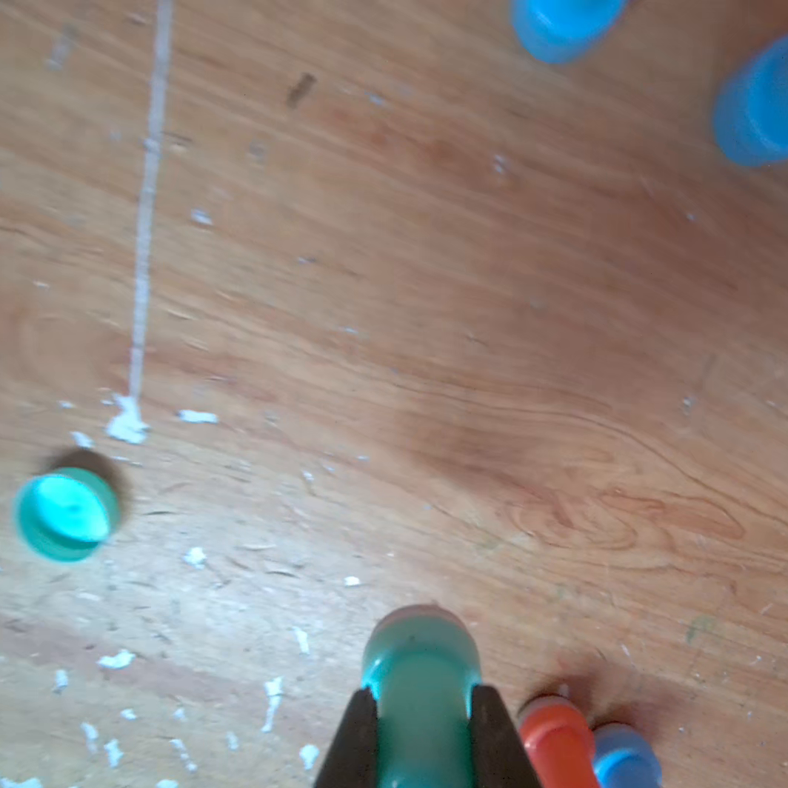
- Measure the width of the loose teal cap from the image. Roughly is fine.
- 0.03 meters
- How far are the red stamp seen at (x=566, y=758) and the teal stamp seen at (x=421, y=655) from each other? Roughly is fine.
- 0.10 meters
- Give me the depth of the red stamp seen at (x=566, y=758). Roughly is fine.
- 0.16 meters
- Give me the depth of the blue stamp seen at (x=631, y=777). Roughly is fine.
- 0.16 meters
